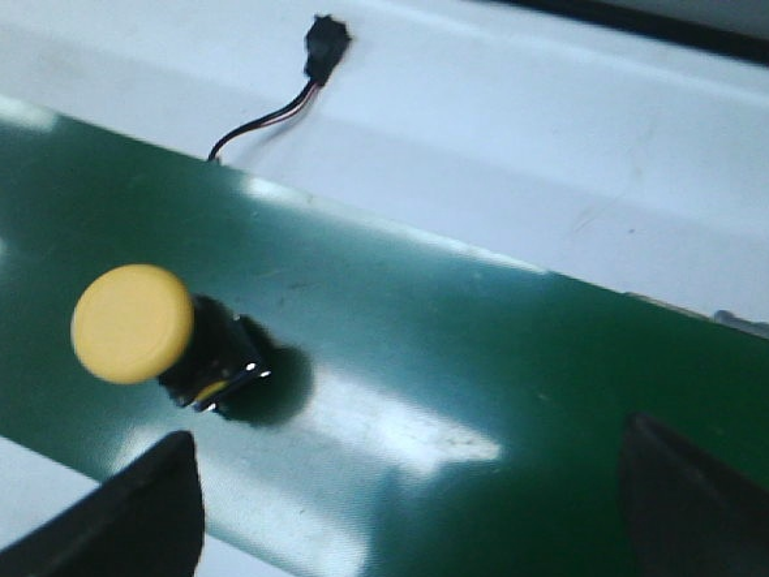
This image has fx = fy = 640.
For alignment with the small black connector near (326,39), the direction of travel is left.
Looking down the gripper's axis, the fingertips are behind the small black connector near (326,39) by thirty centimetres.
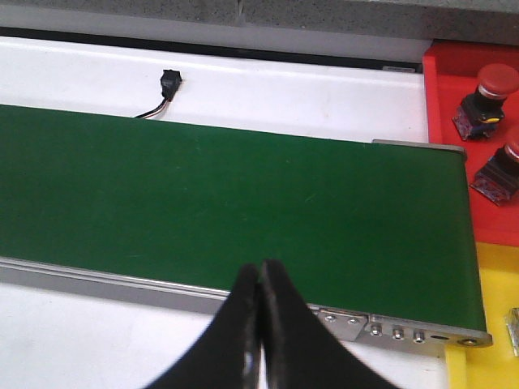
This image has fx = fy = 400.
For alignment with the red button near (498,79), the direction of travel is right.
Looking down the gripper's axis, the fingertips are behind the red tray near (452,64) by thirty-nine centimetres.
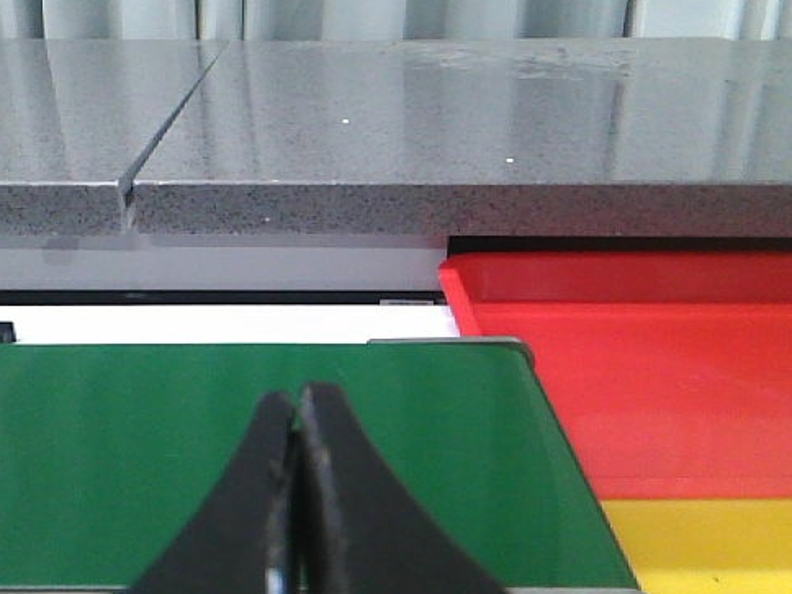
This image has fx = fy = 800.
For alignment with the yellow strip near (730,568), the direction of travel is right.
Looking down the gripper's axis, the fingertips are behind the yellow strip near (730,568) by eighteen centimetres.
